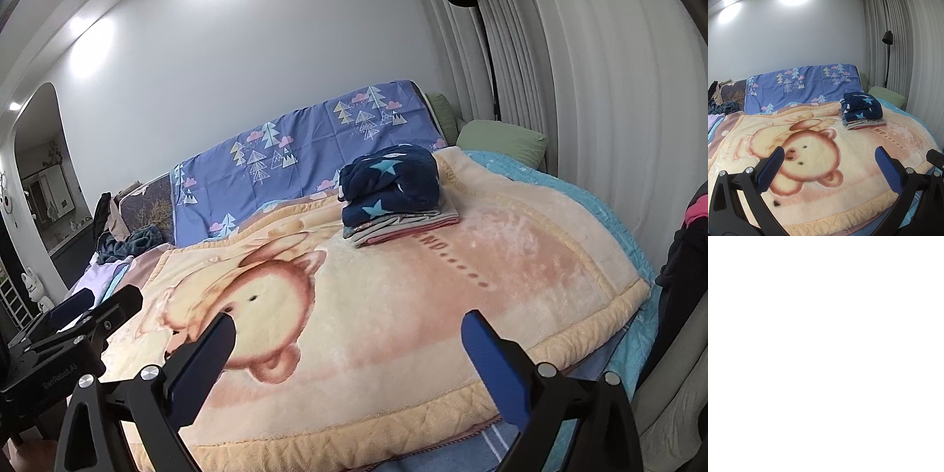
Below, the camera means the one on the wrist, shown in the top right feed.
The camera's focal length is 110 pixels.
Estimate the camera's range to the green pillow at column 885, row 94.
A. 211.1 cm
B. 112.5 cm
B.
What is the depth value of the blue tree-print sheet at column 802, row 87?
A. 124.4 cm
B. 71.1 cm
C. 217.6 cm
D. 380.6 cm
A.
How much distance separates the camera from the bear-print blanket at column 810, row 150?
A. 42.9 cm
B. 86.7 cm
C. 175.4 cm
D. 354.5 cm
A.
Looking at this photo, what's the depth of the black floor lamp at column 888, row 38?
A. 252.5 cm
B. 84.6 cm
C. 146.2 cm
B.
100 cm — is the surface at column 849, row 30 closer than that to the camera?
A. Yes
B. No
B.
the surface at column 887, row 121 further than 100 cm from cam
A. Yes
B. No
B.
